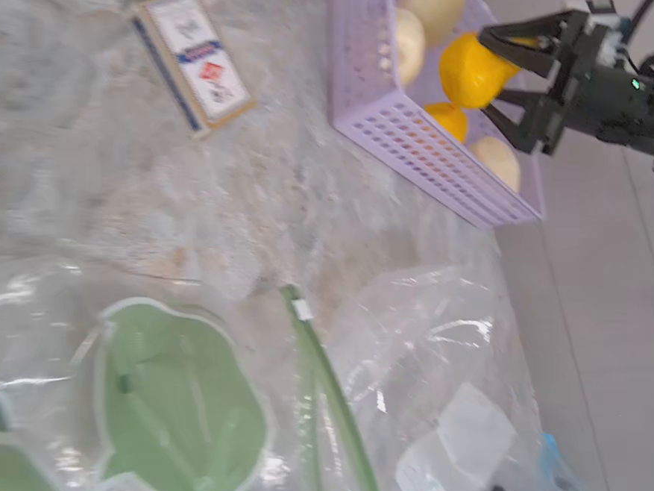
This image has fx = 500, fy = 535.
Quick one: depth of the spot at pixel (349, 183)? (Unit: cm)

46.5 cm

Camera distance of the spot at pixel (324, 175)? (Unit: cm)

43.7 cm

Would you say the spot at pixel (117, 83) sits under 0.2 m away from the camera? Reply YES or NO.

NO

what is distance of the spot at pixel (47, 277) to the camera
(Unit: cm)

24.5 cm

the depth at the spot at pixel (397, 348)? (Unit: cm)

46.6 cm

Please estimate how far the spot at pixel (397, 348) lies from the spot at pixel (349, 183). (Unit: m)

0.148 m

